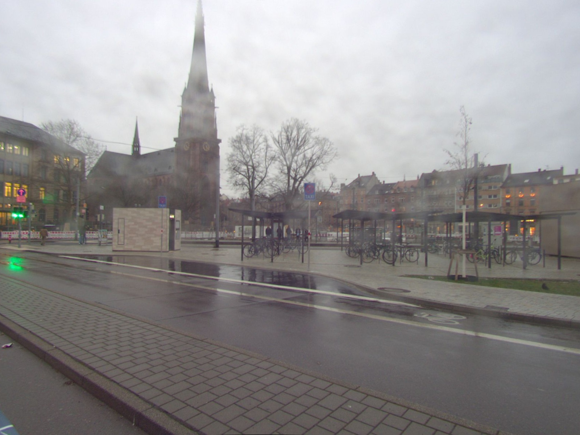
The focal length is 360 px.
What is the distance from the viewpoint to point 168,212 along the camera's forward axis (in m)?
22.9

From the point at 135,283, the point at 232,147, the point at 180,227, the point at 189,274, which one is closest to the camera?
the point at 189,274

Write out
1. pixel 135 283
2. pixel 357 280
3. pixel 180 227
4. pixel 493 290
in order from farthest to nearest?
pixel 180 227 > pixel 135 283 > pixel 357 280 > pixel 493 290

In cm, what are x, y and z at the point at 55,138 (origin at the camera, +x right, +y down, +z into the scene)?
(-4208, -1379, 6192)

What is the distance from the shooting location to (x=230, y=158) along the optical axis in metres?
66.5

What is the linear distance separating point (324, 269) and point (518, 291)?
22.5 feet

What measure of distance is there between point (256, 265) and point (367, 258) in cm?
580

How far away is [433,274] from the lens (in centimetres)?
1497

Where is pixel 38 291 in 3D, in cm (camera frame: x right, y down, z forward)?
(-536, 154, 733)

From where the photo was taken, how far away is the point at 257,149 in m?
68.6

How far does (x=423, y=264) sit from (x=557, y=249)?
39.8ft

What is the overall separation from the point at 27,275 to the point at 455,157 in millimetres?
14916

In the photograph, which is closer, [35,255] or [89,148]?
[35,255]

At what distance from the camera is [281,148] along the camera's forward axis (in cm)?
6436

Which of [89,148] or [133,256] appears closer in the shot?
[133,256]

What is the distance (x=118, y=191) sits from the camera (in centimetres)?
6497

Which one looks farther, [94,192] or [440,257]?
[94,192]

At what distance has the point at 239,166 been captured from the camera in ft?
198

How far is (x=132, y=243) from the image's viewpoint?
894 inches

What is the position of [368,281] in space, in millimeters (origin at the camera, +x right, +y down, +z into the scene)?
(2301, 1845, 10858)

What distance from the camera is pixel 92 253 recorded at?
880 inches

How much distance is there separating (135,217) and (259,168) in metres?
41.7

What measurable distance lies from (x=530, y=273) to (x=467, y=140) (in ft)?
21.3
